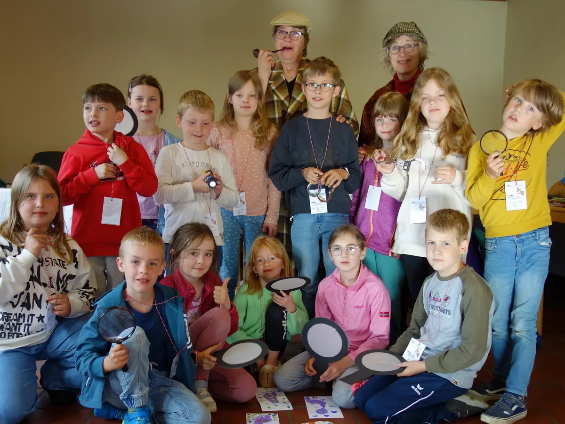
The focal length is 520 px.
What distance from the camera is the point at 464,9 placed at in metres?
7.10

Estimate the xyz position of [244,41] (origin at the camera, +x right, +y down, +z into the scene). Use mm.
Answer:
(-502, -2226, 6768)

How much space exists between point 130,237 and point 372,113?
1768mm

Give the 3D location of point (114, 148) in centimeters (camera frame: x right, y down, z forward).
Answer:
(-86, -32, 264)

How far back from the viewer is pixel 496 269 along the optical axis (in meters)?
2.49

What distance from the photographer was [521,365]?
2.41m

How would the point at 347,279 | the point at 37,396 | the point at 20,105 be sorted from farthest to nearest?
1. the point at 20,105
2. the point at 347,279
3. the point at 37,396

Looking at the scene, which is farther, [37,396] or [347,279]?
[347,279]

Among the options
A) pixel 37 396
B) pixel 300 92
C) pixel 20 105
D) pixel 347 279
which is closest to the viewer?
pixel 37 396

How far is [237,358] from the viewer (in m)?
2.36

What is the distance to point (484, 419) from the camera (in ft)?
7.80

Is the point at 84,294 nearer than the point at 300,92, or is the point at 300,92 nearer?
the point at 84,294

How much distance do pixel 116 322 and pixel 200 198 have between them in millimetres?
1277

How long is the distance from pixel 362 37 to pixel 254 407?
5.65 m

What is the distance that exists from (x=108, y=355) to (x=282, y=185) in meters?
1.38

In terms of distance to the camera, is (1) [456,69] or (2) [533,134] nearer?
(2) [533,134]

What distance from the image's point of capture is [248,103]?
124 inches

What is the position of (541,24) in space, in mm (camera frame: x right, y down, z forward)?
(1562, -1131, 3196)

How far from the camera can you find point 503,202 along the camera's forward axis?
2.49 metres

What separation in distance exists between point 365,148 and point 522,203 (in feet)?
3.45

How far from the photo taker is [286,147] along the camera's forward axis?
10.0ft

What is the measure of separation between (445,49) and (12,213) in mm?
6271

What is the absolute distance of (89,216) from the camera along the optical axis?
2.72 m
